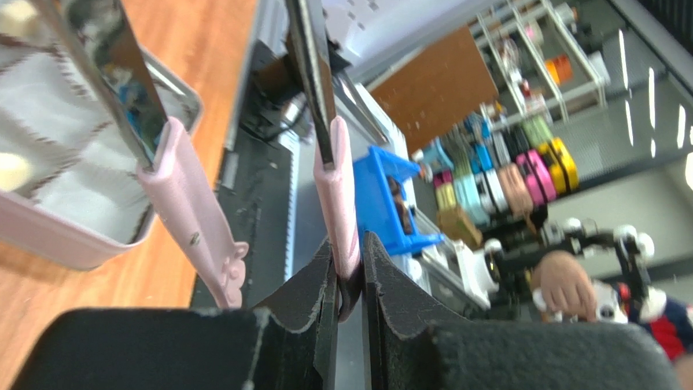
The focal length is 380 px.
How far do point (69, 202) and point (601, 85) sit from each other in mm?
4516

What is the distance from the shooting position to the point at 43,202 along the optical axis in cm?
26.0

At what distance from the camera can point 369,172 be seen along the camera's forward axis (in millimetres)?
560

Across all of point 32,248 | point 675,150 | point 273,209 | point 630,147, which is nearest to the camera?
point 32,248

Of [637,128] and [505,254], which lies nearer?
[505,254]

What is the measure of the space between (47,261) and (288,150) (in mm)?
350

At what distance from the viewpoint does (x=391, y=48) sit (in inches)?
32.09

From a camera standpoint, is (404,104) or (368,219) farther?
(404,104)

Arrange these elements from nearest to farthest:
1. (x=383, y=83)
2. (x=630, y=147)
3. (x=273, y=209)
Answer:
(x=273, y=209), (x=383, y=83), (x=630, y=147)

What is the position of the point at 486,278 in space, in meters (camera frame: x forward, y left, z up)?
(1.008, -0.380, -0.226)

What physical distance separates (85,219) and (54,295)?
5.8 centimetres

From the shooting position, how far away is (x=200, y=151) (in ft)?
1.406

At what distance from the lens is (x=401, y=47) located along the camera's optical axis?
2.658 feet

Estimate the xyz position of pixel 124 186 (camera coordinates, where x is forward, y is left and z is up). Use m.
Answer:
(0.304, 0.179, 0.007)

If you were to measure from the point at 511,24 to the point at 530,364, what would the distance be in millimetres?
5145

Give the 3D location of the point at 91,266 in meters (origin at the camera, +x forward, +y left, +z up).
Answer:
(0.278, 0.188, -0.053)

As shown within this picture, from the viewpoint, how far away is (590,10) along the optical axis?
155.77 inches

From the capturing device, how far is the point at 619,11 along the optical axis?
361.6cm

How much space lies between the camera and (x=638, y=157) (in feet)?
11.370

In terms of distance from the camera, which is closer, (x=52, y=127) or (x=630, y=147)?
(x=52, y=127)

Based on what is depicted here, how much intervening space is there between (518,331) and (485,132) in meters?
4.414

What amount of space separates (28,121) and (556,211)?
14.063ft

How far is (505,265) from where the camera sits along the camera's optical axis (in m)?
1.021
